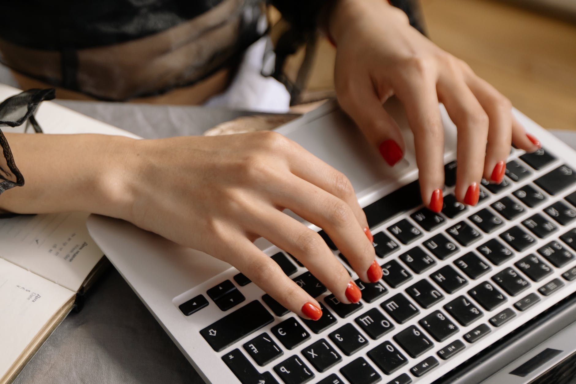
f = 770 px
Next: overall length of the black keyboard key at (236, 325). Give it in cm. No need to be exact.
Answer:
The longest measurement of the black keyboard key at (236, 325) is around 4 cm.
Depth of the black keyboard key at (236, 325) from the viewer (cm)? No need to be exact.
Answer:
The z-distance from the camera to the black keyboard key at (236, 325) is 45 cm.
